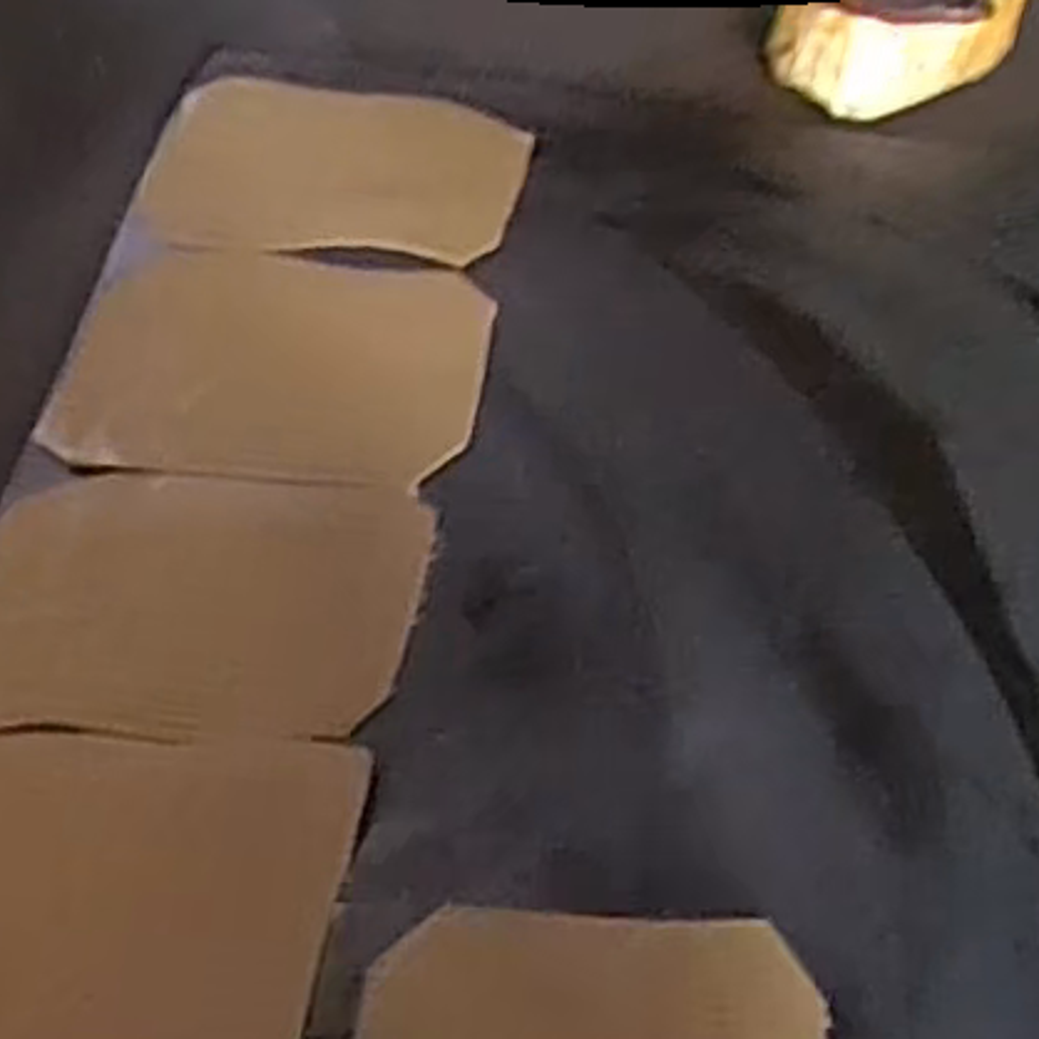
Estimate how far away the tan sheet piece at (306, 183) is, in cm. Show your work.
Edges: (151, 158), (523, 185)
Real size ~ 24.0 cm
Size in pixels = sqrt((523 - 151)**2 + (185 - 158)**2) = 373 px
Focal length ~ 1480 px
Depth = focal length * real size / size in pixels = 1480 * 24.0 / 373 = 95.2 cm
